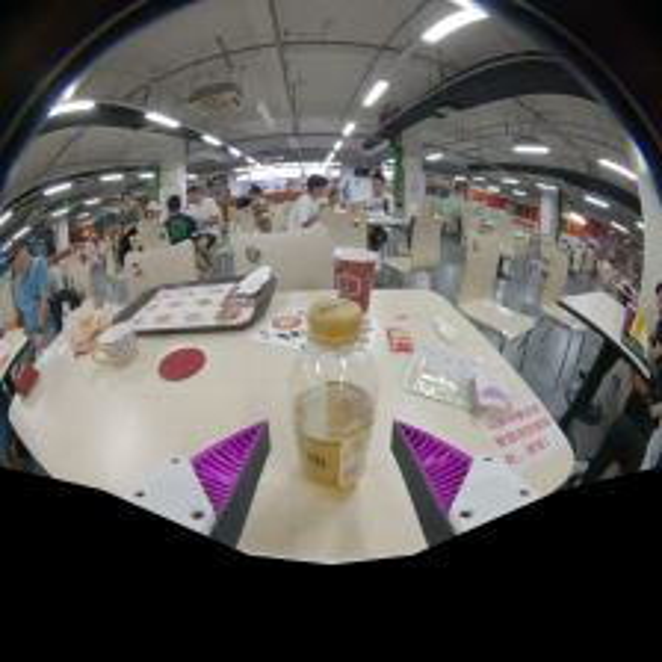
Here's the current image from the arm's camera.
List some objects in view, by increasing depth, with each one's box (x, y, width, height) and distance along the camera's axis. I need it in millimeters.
1. plastic bottle: [290, 298, 88, 196]; 142 mm
2. clear plastic packet: [402, 346, 80, 65]; 363 mm
3. dark red round coaster: [160, 349, 47, 32]; 371 mm
4. red sauce packet: [387, 328, 27, 24]; 446 mm
5. red paper cup: [334, 248, 44, 65]; 474 mm
6. crumpled white napkin: [236, 266, 36, 30]; 618 mm
7. beige chair: [124, 239, 74, 62]; 782 mm
8. beige chair: [233, 225, 101, 68]; 885 mm
9. beige chair: [458, 231, 77, 121]; 1266 mm
10. beige chair: [319, 210, 47, 38]; 1693 mm
11. beige chair: [381, 216, 59, 74]; 1801 mm
12. beige chair: [130, 225, 41, 26]; 1803 mm

